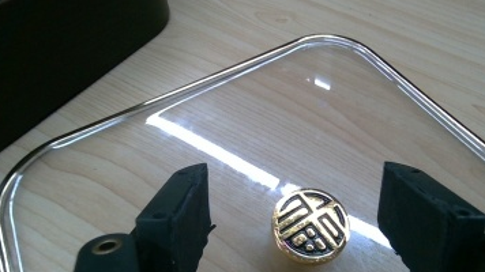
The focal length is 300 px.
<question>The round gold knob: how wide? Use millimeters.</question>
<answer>33</answer>
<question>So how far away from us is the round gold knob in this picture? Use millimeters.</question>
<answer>126</answer>
